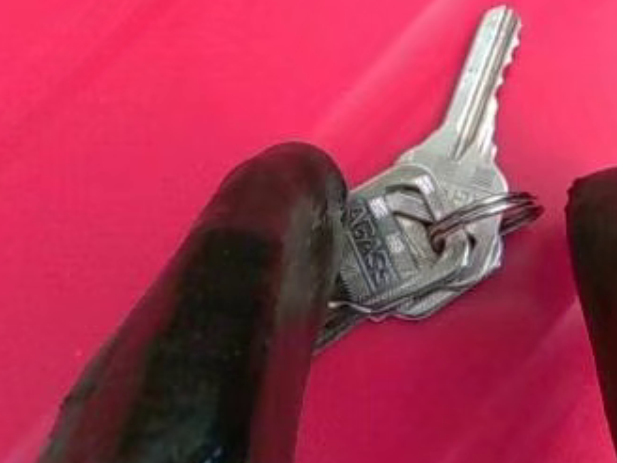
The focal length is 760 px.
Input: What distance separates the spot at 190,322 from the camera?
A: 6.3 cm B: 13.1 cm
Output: A
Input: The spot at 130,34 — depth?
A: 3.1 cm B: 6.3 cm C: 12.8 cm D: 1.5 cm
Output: C
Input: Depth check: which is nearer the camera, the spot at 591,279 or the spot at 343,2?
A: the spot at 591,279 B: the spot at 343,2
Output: A
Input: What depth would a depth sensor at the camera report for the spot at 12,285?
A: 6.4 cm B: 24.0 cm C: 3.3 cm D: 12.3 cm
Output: D
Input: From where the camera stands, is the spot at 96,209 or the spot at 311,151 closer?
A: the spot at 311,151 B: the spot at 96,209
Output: A
